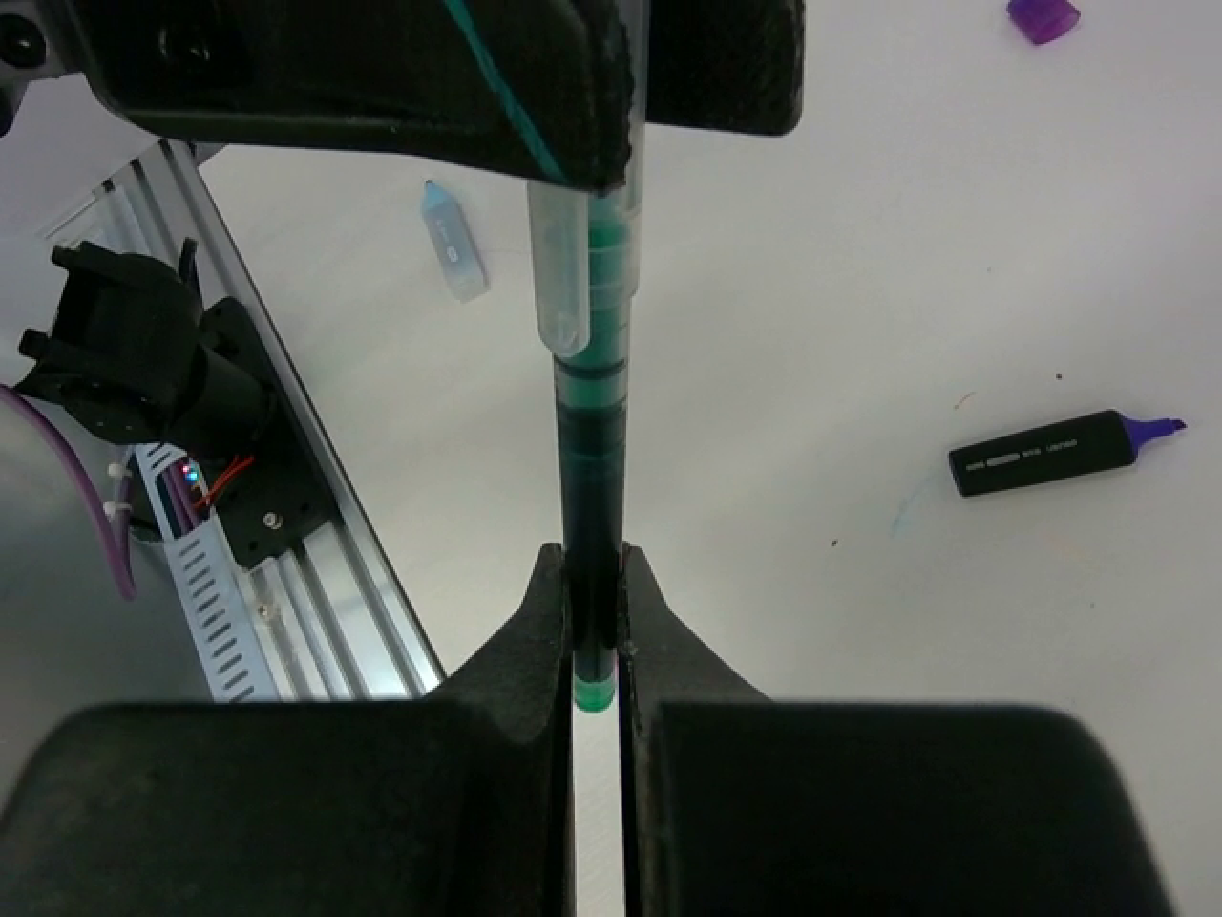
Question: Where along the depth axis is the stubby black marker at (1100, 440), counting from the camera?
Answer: The stubby black marker at (1100, 440) is at a depth of 335 millimeters.

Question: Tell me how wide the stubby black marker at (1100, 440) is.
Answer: The breadth of the stubby black marker at (1100, 440) is about 26 millimeters.

